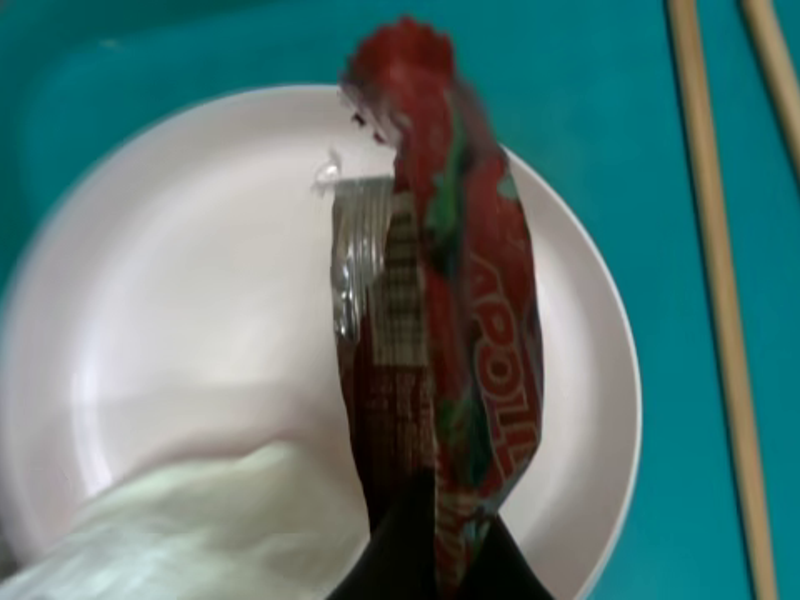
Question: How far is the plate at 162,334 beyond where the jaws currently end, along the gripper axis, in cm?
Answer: The plate at 162,334: 7.2 centimeters.

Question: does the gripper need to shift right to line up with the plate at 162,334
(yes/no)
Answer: No

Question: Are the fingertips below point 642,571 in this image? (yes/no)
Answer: No.

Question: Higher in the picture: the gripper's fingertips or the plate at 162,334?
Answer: In the picture, the plate at 162,334 appears higher than the gripper's fingertips.

